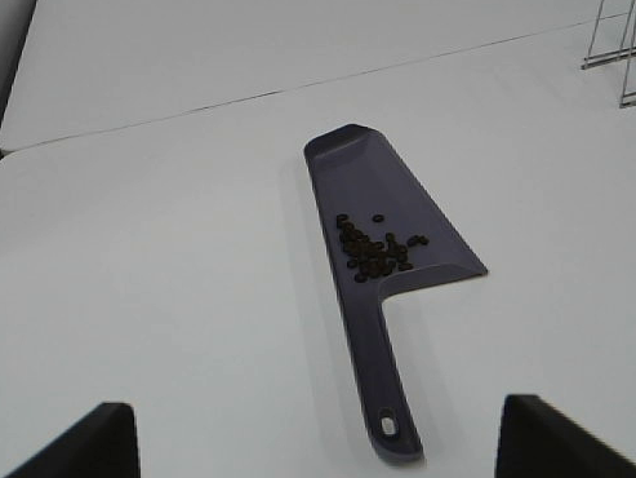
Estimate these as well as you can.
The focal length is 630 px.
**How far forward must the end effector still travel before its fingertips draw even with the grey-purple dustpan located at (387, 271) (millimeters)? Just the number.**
354

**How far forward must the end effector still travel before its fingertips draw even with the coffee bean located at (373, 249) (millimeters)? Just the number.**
377

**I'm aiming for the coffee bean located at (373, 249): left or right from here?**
right

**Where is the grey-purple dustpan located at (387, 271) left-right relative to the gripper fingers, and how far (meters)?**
0.062 right

